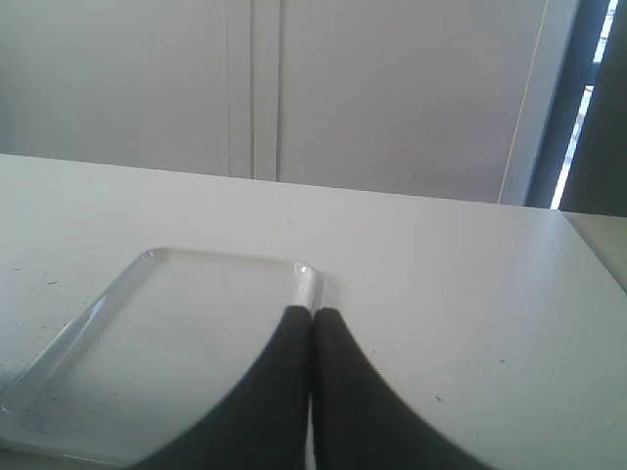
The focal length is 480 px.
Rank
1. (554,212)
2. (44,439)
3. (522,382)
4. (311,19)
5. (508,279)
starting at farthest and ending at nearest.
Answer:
(311,19) > (554,212) > (508,279) > (522,382) > (44,439)

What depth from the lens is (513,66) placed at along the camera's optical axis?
86.5cm

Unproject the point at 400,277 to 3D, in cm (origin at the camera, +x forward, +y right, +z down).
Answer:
(52.5, 9.6, 6.6)

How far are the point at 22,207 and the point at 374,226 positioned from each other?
18.57 inches

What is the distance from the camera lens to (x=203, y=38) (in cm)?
92.9

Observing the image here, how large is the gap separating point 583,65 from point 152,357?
866 millimetres

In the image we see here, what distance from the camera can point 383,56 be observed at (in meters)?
0.891

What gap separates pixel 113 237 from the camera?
0.579m

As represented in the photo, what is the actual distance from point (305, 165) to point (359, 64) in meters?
0.229

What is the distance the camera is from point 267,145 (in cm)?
99.3

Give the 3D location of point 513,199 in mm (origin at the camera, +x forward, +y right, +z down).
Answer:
(961, 399, -36)

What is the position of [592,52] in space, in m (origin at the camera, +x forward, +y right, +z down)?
(0.859, 0.493, -0.291)

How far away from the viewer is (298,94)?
943 mm

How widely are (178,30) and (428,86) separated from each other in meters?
0.486

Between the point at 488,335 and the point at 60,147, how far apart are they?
0.989 metres

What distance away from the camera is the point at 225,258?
0.544 metres

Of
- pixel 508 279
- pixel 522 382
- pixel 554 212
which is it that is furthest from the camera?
pixel 554 212

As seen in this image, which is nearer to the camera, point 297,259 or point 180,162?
point 297,259

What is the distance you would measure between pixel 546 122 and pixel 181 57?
70.7 centimetres

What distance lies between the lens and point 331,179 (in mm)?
1009

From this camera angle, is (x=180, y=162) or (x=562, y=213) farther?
(x=180, y=162)

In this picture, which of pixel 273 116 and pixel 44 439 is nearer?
pixel 44 439

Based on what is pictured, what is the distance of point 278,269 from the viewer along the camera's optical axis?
0.526m
